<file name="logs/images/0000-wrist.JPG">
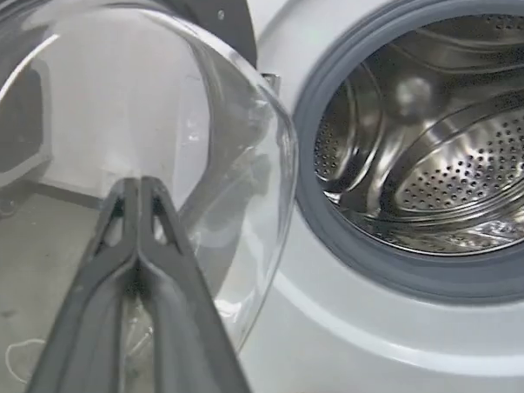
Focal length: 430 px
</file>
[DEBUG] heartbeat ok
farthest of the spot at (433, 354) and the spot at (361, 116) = The spot at (361, 116)
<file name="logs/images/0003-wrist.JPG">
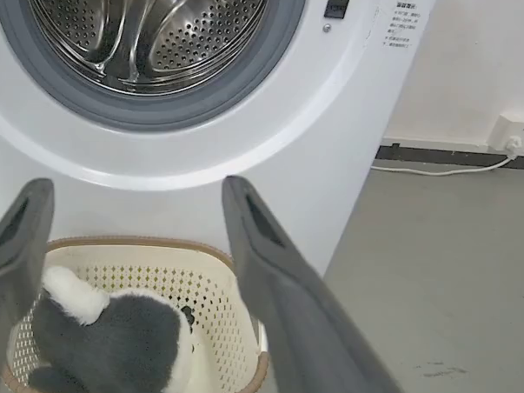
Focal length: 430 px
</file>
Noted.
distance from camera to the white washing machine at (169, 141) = 53 cm
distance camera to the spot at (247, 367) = 51 cm
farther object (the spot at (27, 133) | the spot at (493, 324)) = The spot at (493, 324)
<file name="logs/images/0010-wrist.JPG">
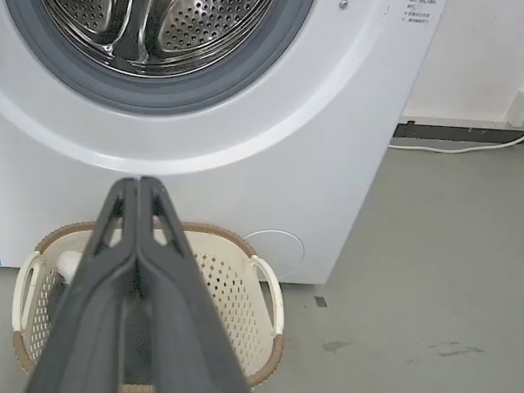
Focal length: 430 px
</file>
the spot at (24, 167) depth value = 50 cm
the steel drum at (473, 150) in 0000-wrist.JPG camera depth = 78 cm
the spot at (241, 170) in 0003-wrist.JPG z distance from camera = 56 cm
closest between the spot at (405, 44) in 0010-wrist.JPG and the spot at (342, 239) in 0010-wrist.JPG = The spot at (405, 44) in 0010-wrist.JPG
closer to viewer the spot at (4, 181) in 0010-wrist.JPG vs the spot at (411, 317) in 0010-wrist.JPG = The spot at (4, 181) in 0010-wrist.JPG
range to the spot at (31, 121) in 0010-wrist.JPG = 48 cm
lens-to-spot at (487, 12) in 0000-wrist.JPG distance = 43 cm
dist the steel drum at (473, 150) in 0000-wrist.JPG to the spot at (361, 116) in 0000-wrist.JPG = 18 cm
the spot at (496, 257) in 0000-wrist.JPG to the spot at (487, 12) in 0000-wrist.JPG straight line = 26 cm
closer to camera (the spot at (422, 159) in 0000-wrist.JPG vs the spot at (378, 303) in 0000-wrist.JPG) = The spot at (378, 303) in 0000-wrist.JPG
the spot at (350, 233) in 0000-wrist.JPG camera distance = 54 cm
